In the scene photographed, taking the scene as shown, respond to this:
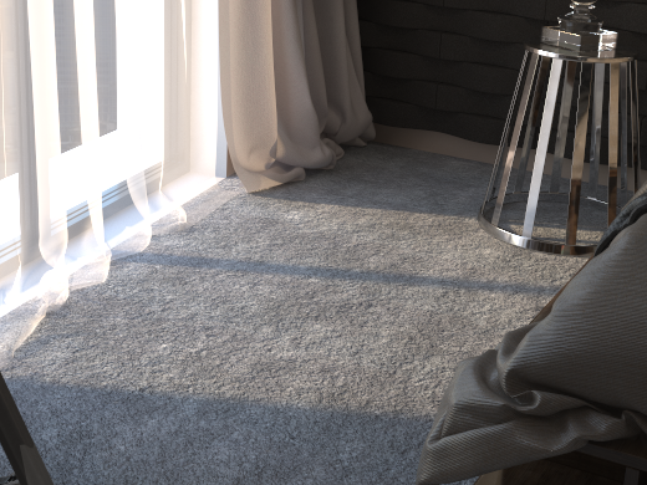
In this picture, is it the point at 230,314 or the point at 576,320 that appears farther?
the point at 230,314

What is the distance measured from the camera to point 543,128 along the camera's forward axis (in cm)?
330

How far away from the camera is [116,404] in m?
2.39

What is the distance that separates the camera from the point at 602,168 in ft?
13.2

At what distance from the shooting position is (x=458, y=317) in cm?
288

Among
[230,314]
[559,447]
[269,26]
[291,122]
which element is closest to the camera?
[559,447]

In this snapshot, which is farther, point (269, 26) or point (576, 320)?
point (269, 26)

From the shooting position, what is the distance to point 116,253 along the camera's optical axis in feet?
10.4

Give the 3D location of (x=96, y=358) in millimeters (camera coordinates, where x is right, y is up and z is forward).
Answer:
(-521, -266, 2583)

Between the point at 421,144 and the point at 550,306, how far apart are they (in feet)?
7.00

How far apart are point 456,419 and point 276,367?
2.49ft

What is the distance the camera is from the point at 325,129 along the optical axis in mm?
4166

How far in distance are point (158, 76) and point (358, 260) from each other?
79cm

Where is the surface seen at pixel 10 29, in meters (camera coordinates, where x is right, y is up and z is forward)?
(-0.71, 0.49, 2.51)

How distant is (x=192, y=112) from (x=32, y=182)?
919 millimetres

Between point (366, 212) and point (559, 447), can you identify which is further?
point (366, 212)

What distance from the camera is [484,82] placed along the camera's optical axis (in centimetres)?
407

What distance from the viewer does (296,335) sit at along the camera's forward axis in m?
2.74

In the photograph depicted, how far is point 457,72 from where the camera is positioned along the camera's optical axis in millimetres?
4148

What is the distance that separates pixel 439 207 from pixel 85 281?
1289 millimetres

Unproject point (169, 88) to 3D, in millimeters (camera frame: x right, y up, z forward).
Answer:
(-462, 465, 3319)

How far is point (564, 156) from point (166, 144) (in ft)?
4.95

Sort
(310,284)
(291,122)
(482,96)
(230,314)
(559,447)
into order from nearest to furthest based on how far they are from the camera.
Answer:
(559,447) < (230,314) < (310,284) < (291,122) < (482,96)
